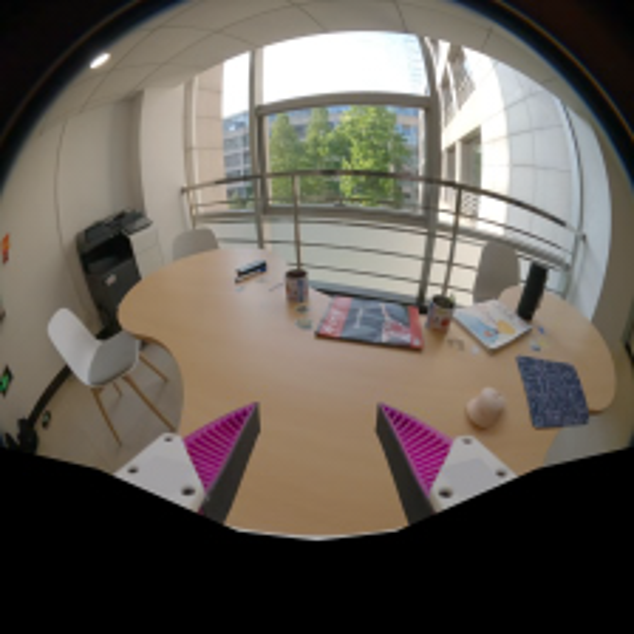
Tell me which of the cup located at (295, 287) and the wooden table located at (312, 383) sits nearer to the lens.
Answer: Looks like the wooden table.
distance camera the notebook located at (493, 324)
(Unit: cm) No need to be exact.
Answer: 64 cm or so.
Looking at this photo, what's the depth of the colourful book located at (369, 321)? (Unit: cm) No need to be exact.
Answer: Roughly 69 cm.
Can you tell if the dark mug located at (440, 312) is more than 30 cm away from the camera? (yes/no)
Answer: yes
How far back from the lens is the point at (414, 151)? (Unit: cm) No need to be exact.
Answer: The point at (414, 151) sits about 145 cm away.
